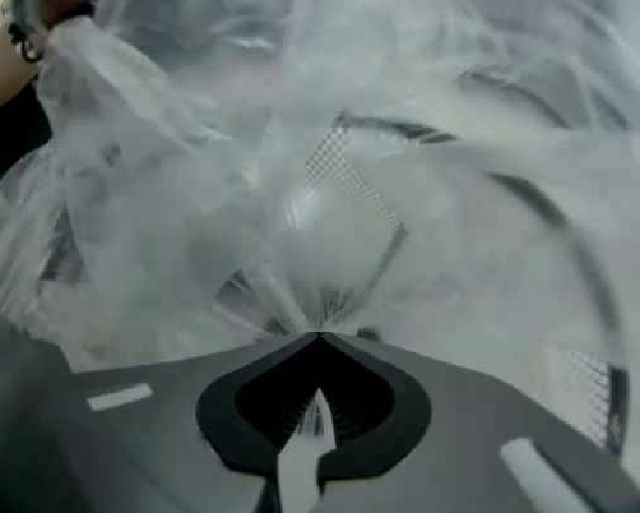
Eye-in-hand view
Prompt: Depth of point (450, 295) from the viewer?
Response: 28 centimeters

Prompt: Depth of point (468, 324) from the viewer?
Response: 26 centimeters

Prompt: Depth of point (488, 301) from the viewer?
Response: 26 centimeters

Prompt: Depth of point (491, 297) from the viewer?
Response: 27 centimeters

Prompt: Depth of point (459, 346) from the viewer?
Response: 25 centimeters

